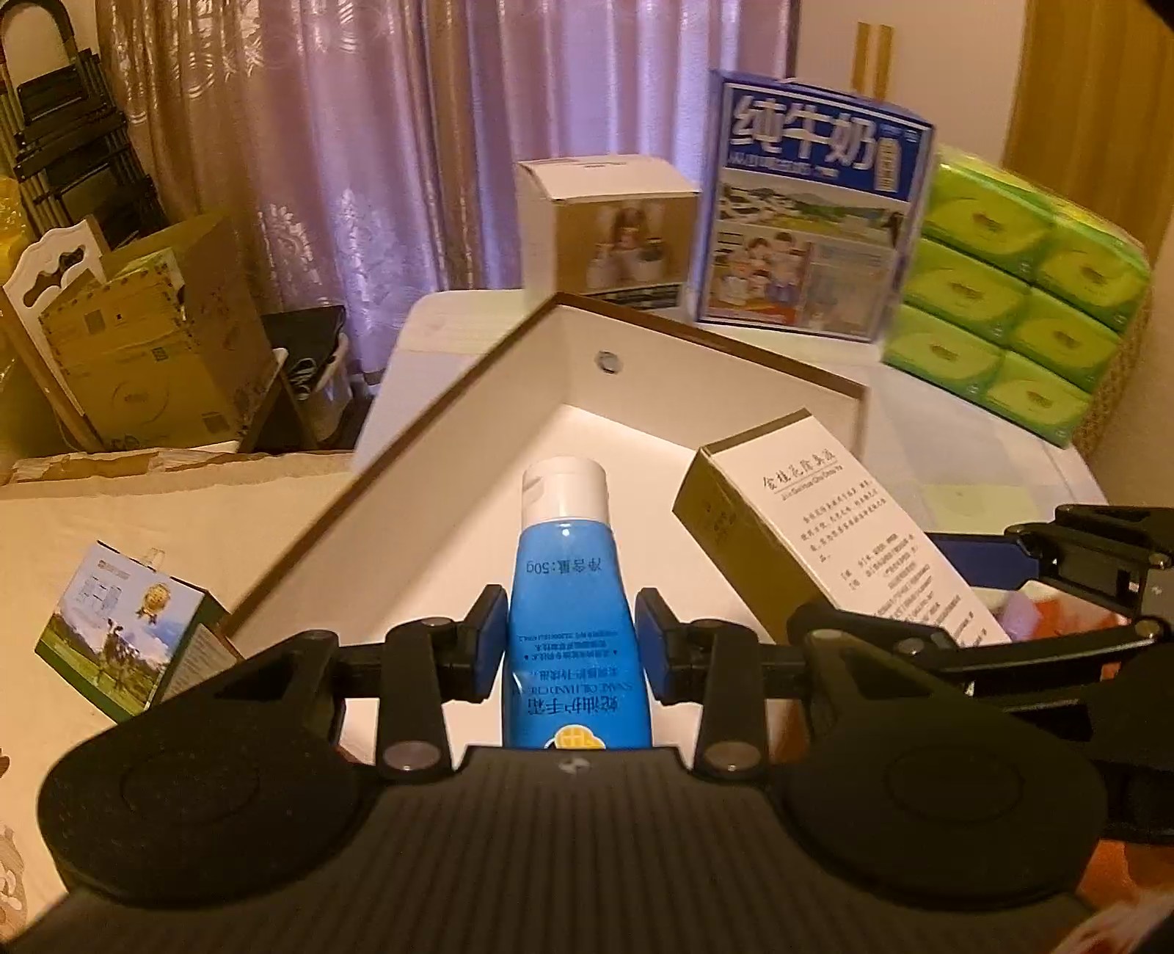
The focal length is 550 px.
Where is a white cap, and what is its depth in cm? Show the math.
Position in the image: (560, 488)
Opposite edges: (521, 494), (606, 489)
Apparent size = √((606 − 521)² + (494 − 489)²) = 85 px
True size ≈ 2.6 cm
Depth = focal length × true size / apparent size = 550 × 2.6 / 85 = 16.8 cm
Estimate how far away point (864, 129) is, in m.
0.397
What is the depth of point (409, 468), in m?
0.319
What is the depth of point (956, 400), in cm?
50.5
